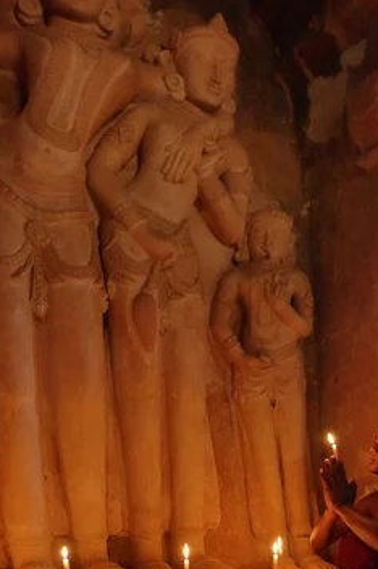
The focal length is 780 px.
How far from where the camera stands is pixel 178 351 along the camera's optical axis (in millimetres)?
4194

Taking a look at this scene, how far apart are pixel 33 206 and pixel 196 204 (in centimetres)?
112

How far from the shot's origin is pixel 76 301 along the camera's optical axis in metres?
3.95

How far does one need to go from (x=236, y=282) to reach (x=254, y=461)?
1.03 metres

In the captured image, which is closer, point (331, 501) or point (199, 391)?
point (331, 501)

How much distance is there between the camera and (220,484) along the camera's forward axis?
434 centimetres

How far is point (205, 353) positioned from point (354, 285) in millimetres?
1023

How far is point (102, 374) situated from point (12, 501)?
0.76 meters

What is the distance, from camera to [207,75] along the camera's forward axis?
4.48m

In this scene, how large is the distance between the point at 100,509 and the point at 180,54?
2.53m

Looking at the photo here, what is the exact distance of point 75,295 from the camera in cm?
395

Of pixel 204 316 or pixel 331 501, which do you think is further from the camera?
pixel 204 316

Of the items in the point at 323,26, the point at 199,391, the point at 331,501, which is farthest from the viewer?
the point at 323,26

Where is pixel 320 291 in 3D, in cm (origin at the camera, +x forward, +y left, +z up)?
(500, -85, -5)

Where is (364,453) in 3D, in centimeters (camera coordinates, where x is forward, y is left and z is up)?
(437, -100, -96)

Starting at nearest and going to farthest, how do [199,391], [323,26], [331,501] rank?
[331,501] → [199,391] → [323,26]

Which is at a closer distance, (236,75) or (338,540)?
(338,540)

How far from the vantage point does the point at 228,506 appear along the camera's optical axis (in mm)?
4315

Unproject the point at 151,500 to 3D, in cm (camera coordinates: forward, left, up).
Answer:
(389, 19, -109)

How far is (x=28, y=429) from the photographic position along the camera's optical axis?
366 centimetres

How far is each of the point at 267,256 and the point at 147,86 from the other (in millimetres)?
1190

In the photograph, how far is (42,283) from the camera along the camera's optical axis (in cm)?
393

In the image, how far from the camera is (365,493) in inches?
166
